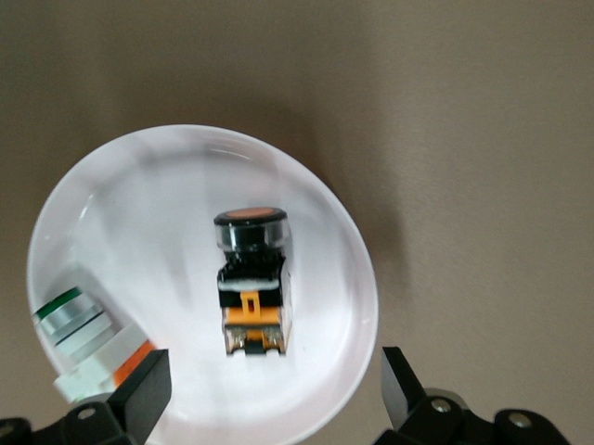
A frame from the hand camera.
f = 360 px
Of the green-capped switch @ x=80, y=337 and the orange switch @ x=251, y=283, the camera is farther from the green-capped switch.
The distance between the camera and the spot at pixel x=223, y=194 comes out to 185 millimeters.
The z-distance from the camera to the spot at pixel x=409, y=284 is 190 millimeters.
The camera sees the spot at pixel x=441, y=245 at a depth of 184 millimeters.
